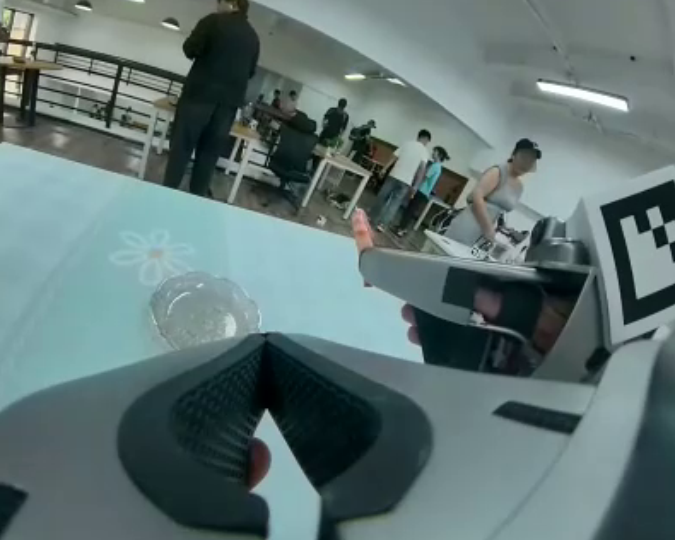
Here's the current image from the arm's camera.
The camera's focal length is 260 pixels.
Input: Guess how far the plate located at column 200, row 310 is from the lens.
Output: 34.1 cm
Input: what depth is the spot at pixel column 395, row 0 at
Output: 226.8 cm
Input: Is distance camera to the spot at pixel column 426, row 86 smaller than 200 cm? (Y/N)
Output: N
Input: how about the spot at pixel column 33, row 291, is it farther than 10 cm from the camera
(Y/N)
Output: Y
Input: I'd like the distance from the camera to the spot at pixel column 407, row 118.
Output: 500.9 cm
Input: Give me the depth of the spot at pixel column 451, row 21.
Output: 268.1 cm
